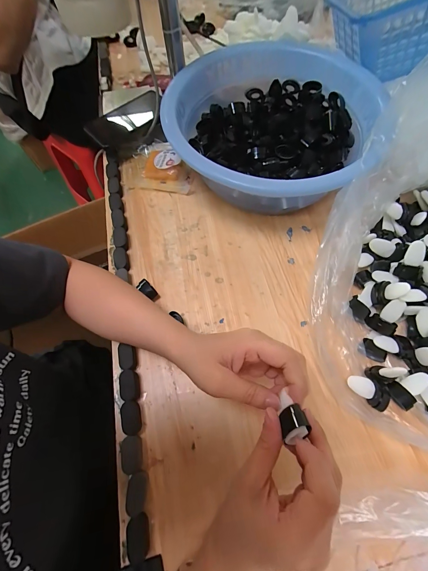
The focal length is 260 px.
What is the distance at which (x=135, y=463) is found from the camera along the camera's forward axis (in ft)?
0.92

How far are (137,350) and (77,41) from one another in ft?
2.63

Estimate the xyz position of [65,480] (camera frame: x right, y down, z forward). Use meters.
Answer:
(-0.202, 0.268, 0.352)

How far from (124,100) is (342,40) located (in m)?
0.46

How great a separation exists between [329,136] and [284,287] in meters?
0.29

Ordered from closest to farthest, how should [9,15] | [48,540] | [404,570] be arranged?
[404,570] → [48,540] → [9,15]

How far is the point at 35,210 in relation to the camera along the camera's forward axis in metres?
1.67

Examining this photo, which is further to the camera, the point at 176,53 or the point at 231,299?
the point at 176,53

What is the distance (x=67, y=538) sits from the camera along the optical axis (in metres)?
0.32

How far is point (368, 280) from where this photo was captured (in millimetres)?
364

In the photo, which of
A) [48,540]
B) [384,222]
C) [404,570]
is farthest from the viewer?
[384,222]

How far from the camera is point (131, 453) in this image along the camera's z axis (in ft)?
0.94

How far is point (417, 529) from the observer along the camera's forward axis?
0.666 ft

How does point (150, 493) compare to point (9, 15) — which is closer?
point (150, 493)

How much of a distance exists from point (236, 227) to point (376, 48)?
0.37 m

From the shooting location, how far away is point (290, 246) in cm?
41.8

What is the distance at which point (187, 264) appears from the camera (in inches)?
16.22

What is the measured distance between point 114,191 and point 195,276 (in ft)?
0.70

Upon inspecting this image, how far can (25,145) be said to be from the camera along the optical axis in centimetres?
135.3

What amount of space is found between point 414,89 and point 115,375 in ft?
1.99

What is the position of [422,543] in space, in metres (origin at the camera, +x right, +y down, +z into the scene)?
(0.212, 0.263, 0.242)

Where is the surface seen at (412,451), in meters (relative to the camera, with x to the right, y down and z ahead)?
(0.224, 0.188, 0.273)

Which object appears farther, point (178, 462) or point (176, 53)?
point (176, 53)
